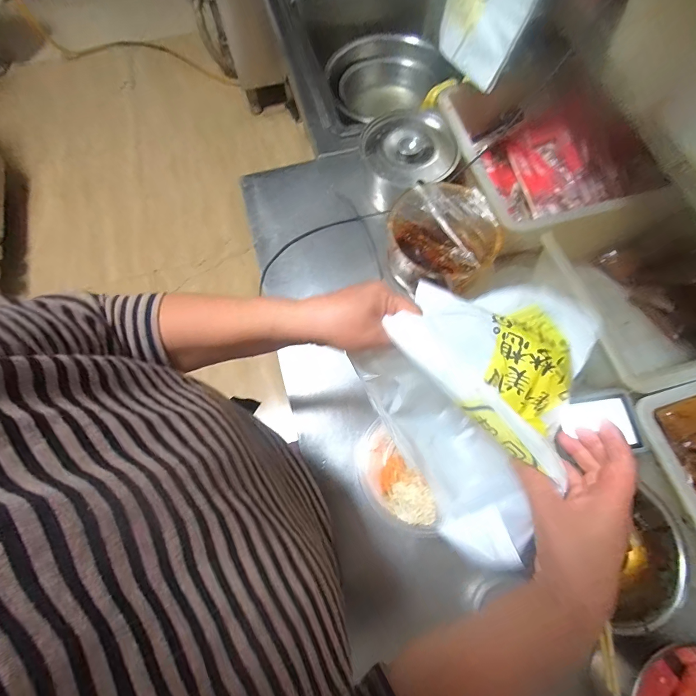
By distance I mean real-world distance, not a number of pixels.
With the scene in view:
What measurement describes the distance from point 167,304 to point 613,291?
0.71m

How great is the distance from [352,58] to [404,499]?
1.24 metres

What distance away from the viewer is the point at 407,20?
1.14m

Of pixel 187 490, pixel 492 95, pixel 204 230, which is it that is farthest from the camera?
pixel 204 230

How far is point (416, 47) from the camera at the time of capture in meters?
1.05

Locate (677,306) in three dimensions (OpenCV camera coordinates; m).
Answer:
(0.538, -0.068, 0.576)

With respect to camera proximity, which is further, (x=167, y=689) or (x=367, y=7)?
(x=367, y=7)

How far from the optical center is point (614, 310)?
0.61 meters

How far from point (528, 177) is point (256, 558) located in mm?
775

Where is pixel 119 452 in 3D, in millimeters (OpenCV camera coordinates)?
(-132, 60, 203)

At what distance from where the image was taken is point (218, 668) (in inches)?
7.14

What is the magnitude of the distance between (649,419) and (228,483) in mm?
513

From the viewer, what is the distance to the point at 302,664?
215mm

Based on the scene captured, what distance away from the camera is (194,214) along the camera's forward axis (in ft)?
6.29

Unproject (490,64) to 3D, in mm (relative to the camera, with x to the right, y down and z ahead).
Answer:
(218, -434, 541)

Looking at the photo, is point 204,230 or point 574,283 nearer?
point 574,283

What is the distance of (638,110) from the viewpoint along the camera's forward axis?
37.4 centimetres

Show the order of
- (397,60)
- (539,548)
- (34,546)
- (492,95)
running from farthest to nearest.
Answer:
(397,60) > (492,95) > (539,548) > (34,546)

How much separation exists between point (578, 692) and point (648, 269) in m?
0.62

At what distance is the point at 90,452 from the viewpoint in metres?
0.19

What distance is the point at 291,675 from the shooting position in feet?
0.67

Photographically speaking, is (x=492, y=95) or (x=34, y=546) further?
(x=492, y=95)
